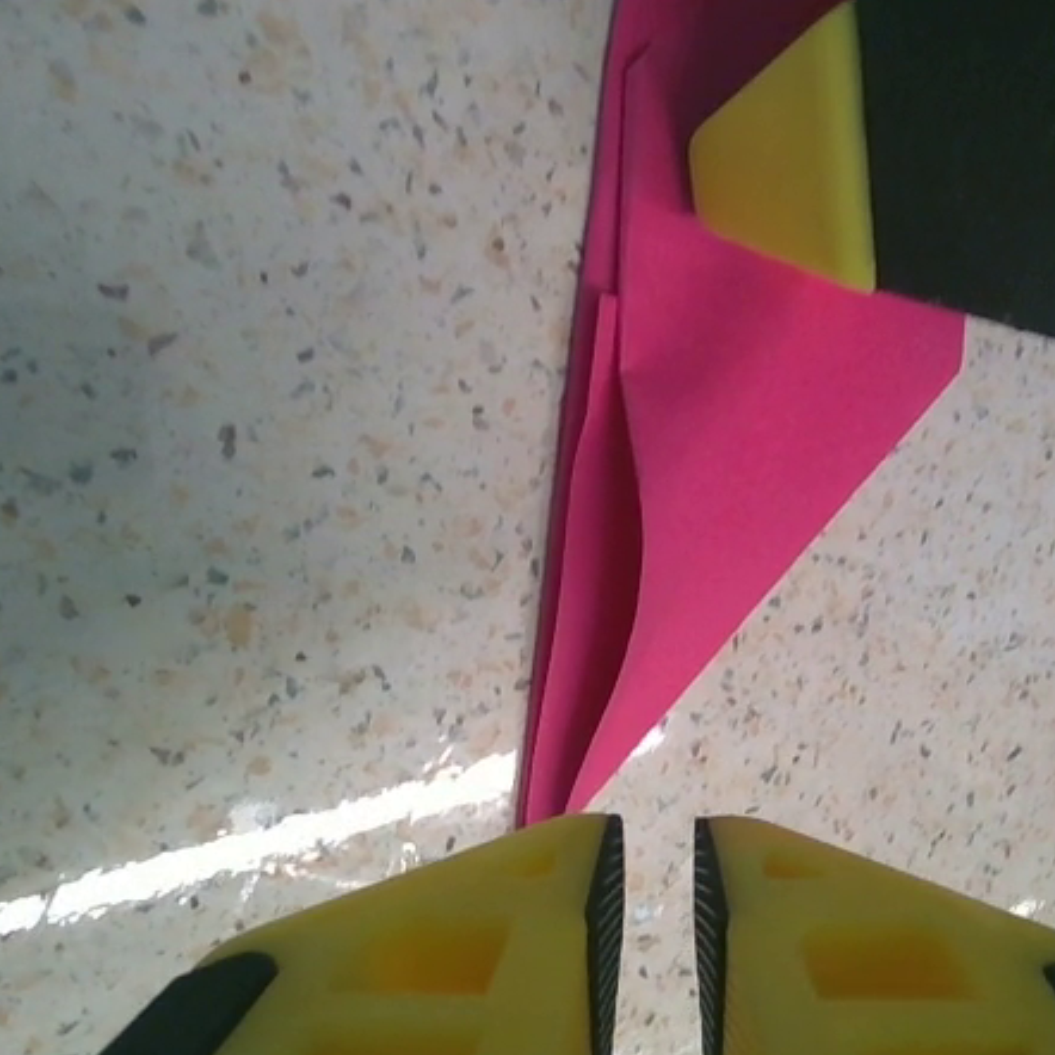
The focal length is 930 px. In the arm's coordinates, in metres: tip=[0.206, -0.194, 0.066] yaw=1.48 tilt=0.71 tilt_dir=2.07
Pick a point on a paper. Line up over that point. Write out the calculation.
Paper: at (738, 387)
Spot straight below the gripper: (438, 710)
Gap right in the image ≈ 0.055 m
Gap up in the image ≈ 0.049 m
Image right, in the arm's axes = (cos(yaw), sin(yaw)) = (cos(1.48), sin(1.48)) = (0.091, 0.996)
Image up, in the arm's axes = (-sin(yaw), cos(yaw)) = (-0.996, 0.091)
Move = gap right * image right + gap up * image up = 0.055 * (0.091, 0.996) + 0.049 * (-0.996, 0.091) = (-0.044, 0.059) m
Goal = tip + move = (0.206, -0.194) + (-0.044, 0.059) = (0.162, -0.135) m
Length of the move = sqrt((-0.044)^2 + 0.059^2) = 0.074 m
Lined up before moving (within 0.02 m)? 0.074 >= 0.02, so no
